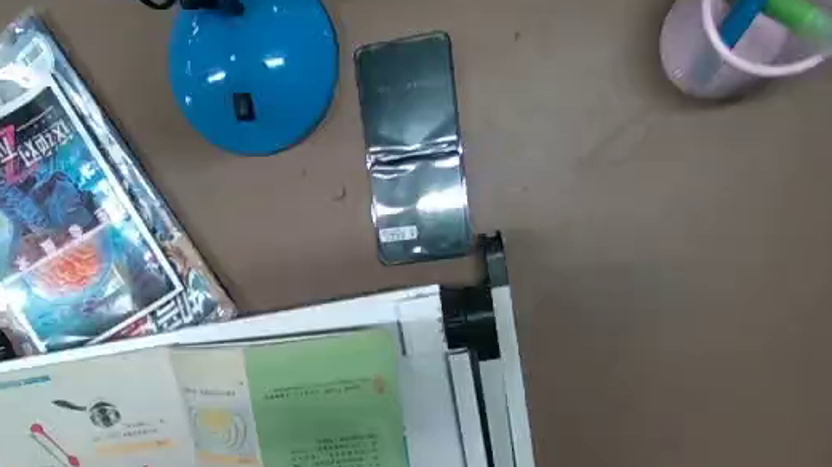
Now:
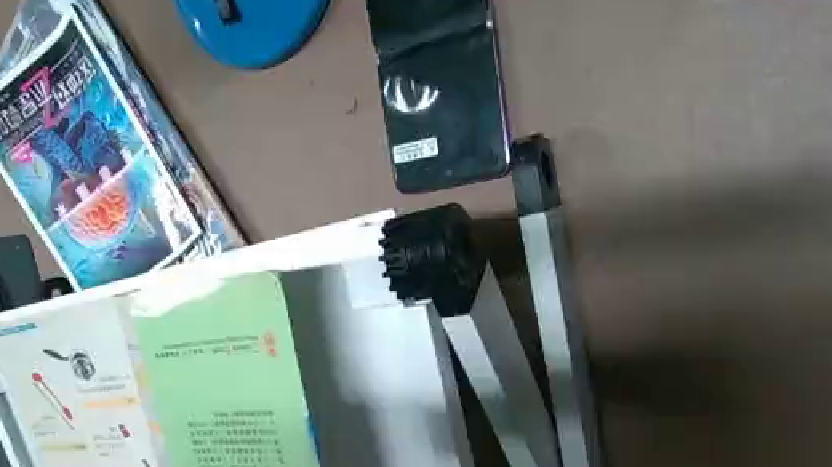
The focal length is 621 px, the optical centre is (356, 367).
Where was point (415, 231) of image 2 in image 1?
[473, 301]
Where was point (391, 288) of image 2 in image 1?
[444, 341]
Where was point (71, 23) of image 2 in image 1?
[47, 89]
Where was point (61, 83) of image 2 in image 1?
[29, 143]
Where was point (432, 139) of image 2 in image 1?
[413, 227]
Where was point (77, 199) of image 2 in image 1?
[41, 253]
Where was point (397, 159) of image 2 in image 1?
[383, 239]
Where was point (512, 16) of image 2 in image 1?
[471, 144]
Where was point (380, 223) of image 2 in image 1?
[436, 293]
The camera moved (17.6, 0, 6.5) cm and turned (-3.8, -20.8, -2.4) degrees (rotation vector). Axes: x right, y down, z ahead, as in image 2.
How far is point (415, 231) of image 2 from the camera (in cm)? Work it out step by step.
Match in image 1: (473, 301)
Lens distortion: small
With the camera's turn undone = (473, 301) rotated by (3.8, 20.8, 2.4) degrees = (743, 256)
Shift in x = 743 - 415 = 328 px
Pixels from centre = 743 - 356 = 387 px
Depth = (focal length * move right - pixels from centre * move ahead) / shift = (621 * 17.6 - 387 * 6.5) / 328 = (10929.6 - 2515.5) / 328 = 8414.1 / 328 = 25.7 cm
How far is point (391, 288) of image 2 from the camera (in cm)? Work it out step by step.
Match in image 1: (444, 341)
Lens distortion: small
With the camera's turn undone = (444, 341) rotated by (3.8, 20.8, 2.4) degrees = (702, 302)
Shift in x = 702 - 391 = 311 px
Pixels from centre = 702 - 356 = 346 px
Depth = (focal length * move right - pixels from centre * move ahead) / shift = (621 * 17.6 - 346 * 6.5) / 311 = (10929.6 - 2249) / 311 = 8680.6 / 311 = 27.9 cm
